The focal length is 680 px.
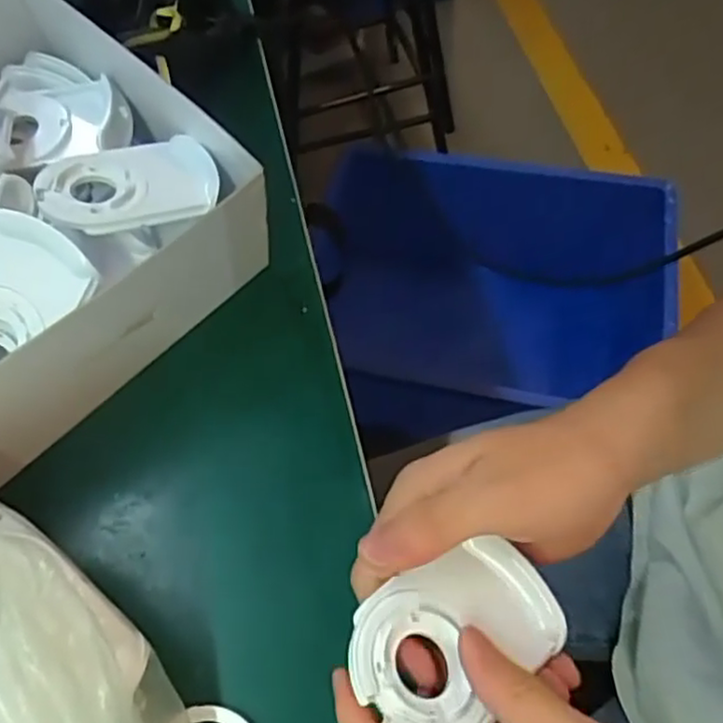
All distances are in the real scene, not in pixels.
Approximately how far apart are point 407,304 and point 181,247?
989 mm

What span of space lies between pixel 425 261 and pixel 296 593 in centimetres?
100.2

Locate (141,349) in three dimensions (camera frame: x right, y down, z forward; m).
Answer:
(-0.113, -0.006, 0.338)

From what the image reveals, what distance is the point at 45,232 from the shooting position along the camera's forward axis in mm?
283

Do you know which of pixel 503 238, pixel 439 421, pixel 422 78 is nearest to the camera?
pixel 439 421

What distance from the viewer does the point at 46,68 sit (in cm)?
36.4

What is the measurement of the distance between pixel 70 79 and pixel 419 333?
0.94 m

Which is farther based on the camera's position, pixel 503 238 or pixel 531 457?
pixel 503 238

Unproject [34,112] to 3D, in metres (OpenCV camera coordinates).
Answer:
(-0.177, -0.135, 0.345)

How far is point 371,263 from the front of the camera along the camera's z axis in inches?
49.45

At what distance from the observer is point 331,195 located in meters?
1.19

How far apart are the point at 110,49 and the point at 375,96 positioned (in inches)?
43.81

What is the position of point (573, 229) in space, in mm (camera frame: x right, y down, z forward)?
(365, -231, 1214)

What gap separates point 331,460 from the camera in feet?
1.13

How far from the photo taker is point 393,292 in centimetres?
126.1

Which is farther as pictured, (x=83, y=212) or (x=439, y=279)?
(x=439, y=279)

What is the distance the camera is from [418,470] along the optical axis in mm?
279

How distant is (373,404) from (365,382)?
56 mm

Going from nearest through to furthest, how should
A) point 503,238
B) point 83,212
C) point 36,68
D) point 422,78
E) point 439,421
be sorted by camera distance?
point 83,212 < point 36,68 < point 439,421 < point 503,238 < point 422,78

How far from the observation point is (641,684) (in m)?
0.43

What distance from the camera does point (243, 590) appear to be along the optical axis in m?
0.31

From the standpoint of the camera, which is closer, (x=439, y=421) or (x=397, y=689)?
(x=397, y=689)

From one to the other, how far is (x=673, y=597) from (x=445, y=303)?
34.50 inches
